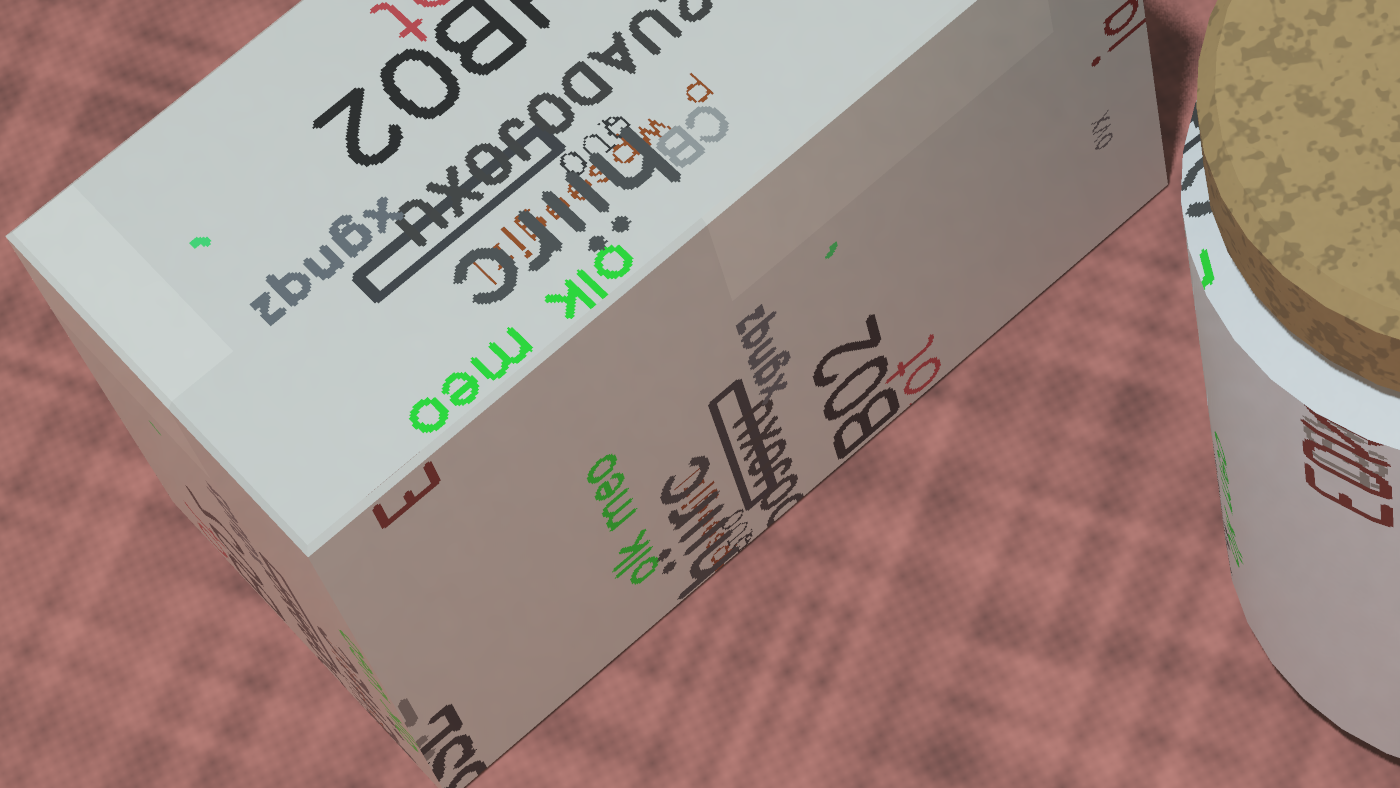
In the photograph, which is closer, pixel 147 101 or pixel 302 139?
pixel 302 139

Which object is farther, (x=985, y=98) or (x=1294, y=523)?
(x=985, y=98)

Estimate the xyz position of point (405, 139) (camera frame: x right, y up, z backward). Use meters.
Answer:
(-0.035, 0.030, -0.466)

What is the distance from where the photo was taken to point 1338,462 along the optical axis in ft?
1.369

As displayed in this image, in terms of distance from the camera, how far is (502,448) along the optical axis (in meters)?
0.456

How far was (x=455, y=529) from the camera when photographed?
460 mm

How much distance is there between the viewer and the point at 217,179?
0.468m

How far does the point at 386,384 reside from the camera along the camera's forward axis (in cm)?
45.1

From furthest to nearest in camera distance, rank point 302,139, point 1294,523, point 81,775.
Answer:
1. point 81,775
2. point 302,139
3. point 1294,523

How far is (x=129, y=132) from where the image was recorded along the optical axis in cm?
56.2

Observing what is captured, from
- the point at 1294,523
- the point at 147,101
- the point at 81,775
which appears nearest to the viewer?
the point at 1294,523

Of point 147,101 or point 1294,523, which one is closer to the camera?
point 1294,523

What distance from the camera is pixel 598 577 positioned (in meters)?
0.491

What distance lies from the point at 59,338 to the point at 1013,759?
0.148 meters

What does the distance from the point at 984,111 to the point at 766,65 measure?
3.3cm

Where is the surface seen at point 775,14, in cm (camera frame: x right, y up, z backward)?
(0.9, 4.4, -46.6)

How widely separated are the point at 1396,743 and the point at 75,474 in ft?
0.594

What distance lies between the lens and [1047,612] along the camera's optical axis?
0.501 meters

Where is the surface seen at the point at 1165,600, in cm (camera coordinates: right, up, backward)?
(5.8, -2.6, -49.9)

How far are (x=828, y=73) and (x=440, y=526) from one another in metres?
0.069

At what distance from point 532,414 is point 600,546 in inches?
1.41

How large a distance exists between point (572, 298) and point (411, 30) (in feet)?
0.144

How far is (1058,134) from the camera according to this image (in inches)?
19.59
